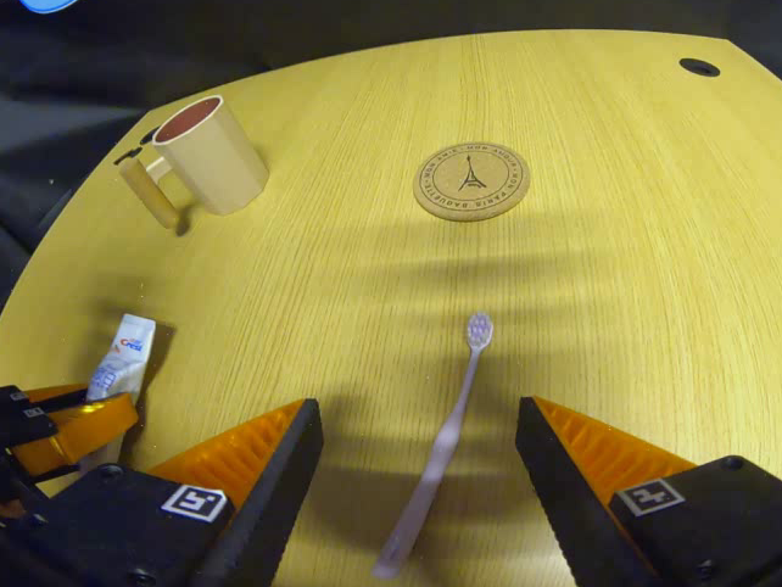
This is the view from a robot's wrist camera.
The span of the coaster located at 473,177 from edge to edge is 8.8cm.
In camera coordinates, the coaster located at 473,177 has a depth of 29.9cm.
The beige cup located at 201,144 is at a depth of 29.4cm.
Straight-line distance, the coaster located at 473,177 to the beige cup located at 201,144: 22.9cm.
